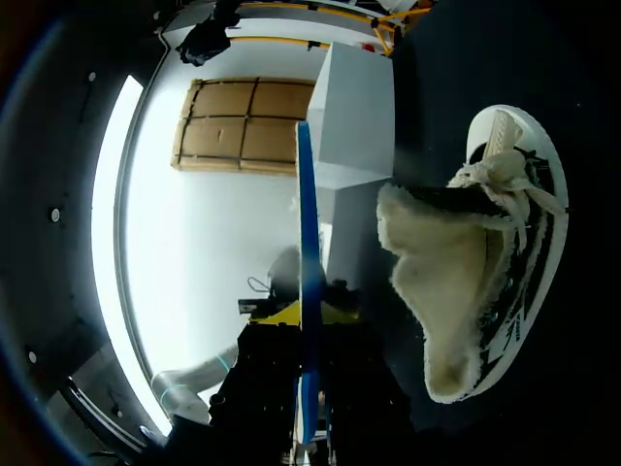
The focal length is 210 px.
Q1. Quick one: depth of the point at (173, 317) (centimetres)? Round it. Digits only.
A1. 142

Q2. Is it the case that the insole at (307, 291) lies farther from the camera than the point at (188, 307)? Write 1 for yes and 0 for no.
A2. 0

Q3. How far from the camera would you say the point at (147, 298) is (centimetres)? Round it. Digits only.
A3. 138

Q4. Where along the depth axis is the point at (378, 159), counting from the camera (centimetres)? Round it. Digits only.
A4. 34

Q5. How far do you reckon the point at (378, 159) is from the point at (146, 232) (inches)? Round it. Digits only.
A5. 73

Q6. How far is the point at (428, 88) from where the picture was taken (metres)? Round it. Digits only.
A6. 0.22

